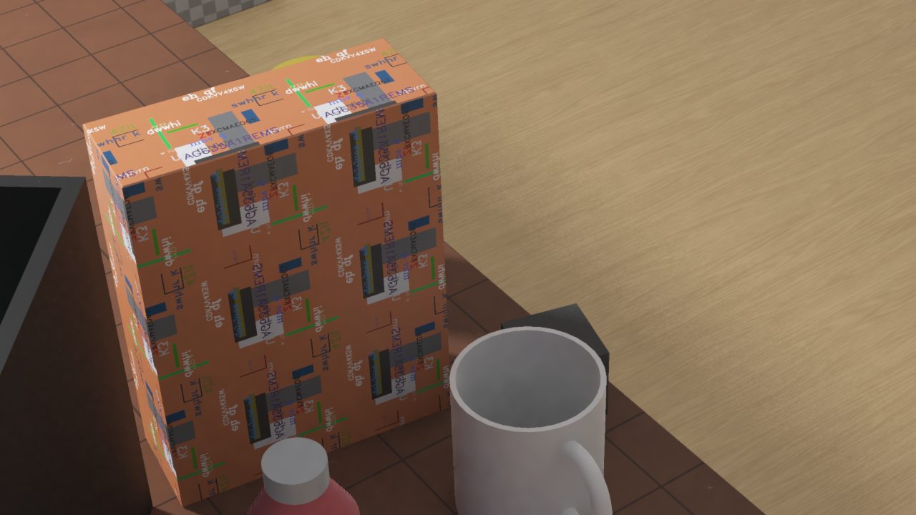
Work out how far the box at [278, 261] is from the camera's viewpoint.
A. 45 centimetres B. 86 centimetres
=> B
Who is nearer to the camera, the spot at [666, 385] or the spot at [96, 389]?
A. the spot at [96, 389] B. the spot at [666, 385]
=> A
Of the spot at [869, 240] and the spot at [433, 402], which lies nearer to the camera?
A. the spot at [433, 402] B. the spot at [869, 240]
=> A
Tell me the distance from the viewpoint to the spot at [114, 189].
A. 48 centimetres B. 81 centimetres C. 28 centimetres D. 137 centimetres
=> B
What's the camera's distance to the spot at [196, 385]?
A. 457 centimetres B. 88 centimetres C. 152 centimetres D. 264 centimetres
=> B
